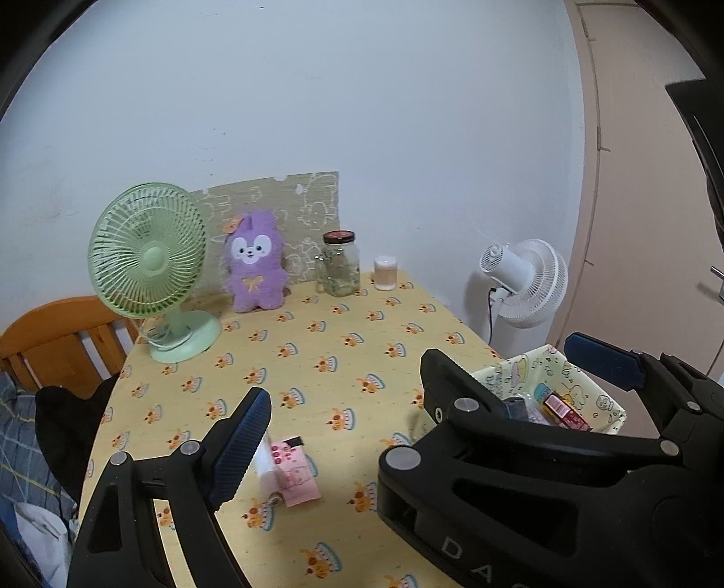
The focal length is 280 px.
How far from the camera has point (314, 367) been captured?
0.44m

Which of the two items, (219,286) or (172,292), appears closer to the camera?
(172,292)

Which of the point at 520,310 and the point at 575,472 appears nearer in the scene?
the point at 575,472

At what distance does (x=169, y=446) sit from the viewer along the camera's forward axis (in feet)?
0.93

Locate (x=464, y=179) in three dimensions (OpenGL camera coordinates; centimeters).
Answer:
(29.7, 40.9, -72.4)

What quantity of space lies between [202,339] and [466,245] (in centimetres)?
79.3

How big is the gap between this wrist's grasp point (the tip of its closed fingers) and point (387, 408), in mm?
254

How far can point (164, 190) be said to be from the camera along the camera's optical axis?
0.30m

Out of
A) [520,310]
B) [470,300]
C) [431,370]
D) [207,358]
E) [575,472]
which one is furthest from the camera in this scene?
[470,300]

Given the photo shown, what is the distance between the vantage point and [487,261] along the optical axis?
0.74 m

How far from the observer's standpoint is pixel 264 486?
0.24 metres

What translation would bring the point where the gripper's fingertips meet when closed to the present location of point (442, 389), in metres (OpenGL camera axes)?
(0.027, 0.010, 0.041)

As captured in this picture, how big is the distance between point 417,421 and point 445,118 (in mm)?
757

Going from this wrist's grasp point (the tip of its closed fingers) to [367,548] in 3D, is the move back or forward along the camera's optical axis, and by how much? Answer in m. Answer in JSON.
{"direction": "forward", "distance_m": 0.071}

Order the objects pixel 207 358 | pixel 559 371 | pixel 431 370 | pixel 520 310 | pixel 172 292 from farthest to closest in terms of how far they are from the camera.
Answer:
pixel 520 310
pixel 207 358
pixel 172 292
pixel 559 371
pixel 431 370

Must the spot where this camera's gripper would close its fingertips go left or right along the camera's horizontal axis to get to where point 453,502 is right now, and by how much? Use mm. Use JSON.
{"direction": "right", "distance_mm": 19}

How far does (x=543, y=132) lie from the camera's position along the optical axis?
708 mm

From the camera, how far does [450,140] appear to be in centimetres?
65.0

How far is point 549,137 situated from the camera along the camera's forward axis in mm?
723

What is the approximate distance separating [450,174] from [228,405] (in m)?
0.78

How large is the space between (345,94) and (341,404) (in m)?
0.67

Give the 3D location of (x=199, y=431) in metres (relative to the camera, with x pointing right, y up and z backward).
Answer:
(-0.230, -0.161, -0.314)

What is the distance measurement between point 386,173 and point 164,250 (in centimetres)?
54.8

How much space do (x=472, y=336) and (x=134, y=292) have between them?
23.05 inches

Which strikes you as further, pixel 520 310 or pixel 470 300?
pixel 470 300

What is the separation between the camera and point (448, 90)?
565 mm

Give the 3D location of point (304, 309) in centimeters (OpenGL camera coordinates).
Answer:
(-13.2, 1.4, -59.9)
